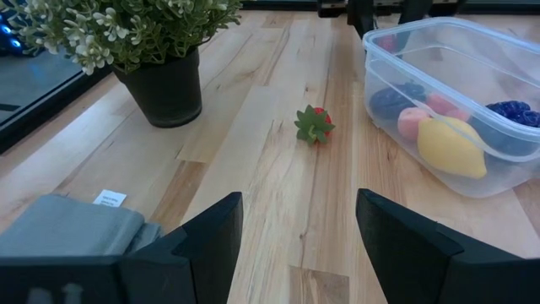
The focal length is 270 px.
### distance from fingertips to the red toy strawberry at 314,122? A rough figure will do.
That's about 16 centimetres.

